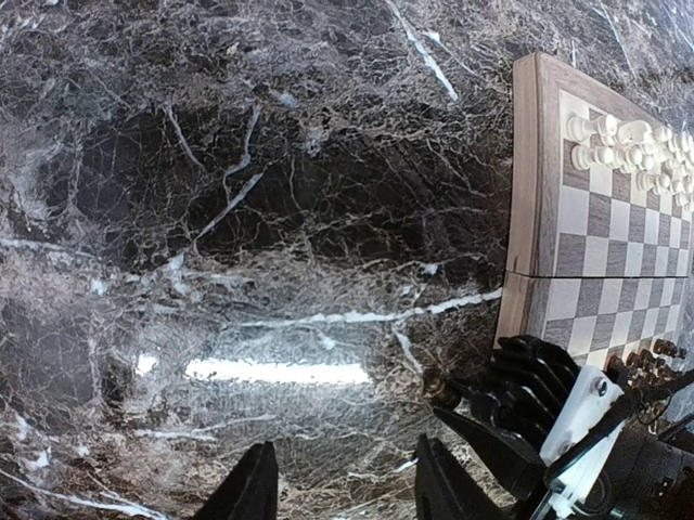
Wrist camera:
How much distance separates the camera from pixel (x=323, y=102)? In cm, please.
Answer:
It's roughly 17.8 centimetres from the lens.
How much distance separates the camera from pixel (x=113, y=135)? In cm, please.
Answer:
It's roughly 15.2 centimetres from the lens.
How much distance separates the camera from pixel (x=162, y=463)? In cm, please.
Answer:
It's roughly 18.1 centimetres from the lens.
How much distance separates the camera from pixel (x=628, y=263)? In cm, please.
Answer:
It's roughly 23.3 centimetres from the lens.
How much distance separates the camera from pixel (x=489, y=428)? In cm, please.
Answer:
It's roughly 16.4 centimetres from the lens.
